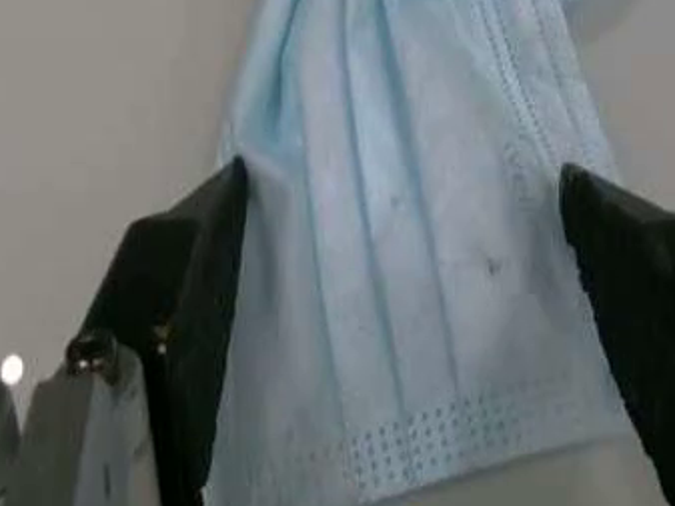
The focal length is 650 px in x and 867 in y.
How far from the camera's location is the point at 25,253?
131 mm

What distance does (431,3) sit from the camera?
14.3cm

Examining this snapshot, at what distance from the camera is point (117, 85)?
5.72 inches

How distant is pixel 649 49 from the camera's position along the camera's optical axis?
5.51 inches

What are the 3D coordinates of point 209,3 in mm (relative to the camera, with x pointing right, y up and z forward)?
(-30, 45, 152)

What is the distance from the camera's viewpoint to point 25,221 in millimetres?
134

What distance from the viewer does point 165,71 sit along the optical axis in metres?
0.146

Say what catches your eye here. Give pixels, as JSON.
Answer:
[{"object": "pale blue mask", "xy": [441, 119]}]

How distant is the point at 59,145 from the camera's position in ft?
0.460

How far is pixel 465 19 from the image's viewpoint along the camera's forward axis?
14.3 cm

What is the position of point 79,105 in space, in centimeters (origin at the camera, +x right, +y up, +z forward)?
(-5.8, 2.5, 14.4)
